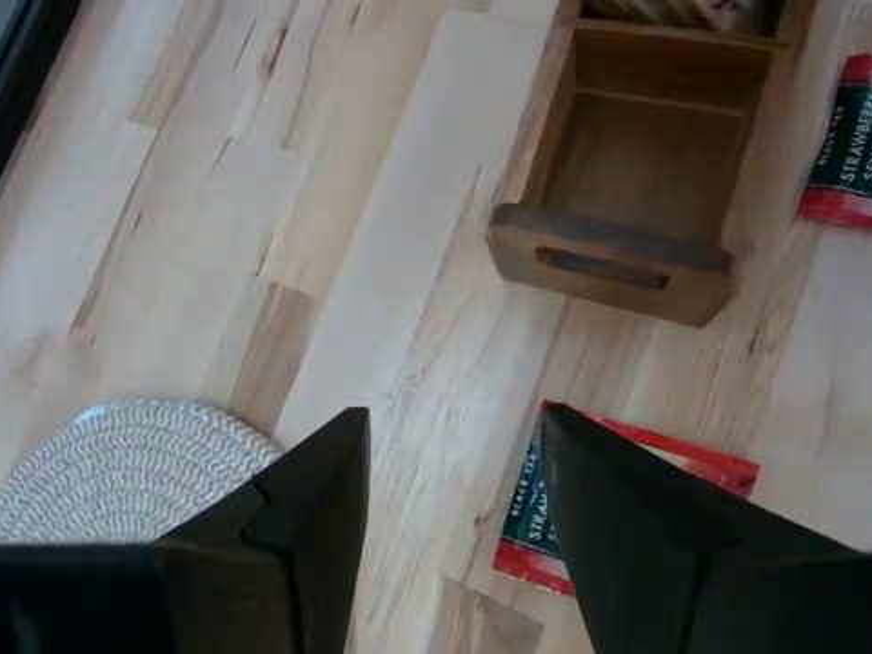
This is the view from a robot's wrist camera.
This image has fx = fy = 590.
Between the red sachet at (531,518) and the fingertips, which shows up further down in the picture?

The red sachet at (531,518) is further down in the picture.

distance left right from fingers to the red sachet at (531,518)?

3.6 cm right to line up with the red sachet at (531,518).

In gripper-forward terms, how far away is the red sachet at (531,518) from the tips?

Estimated 8.3 cm.

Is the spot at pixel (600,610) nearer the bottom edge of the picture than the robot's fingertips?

Yes.

